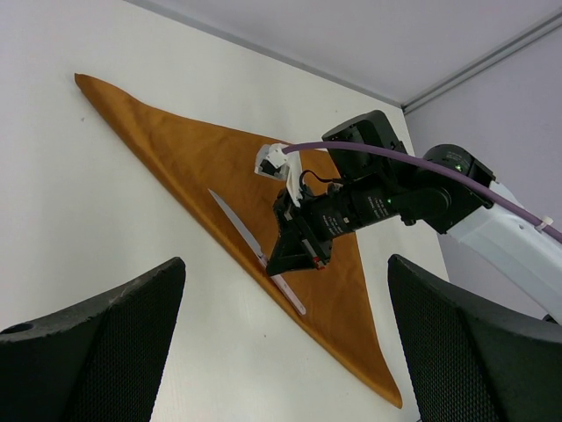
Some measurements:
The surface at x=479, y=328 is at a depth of 7.6 cm.
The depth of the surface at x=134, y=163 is 43.2 cm.
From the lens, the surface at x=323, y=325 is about 54.7 cm away.
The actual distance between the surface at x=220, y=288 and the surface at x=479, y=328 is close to 41.0 cm.
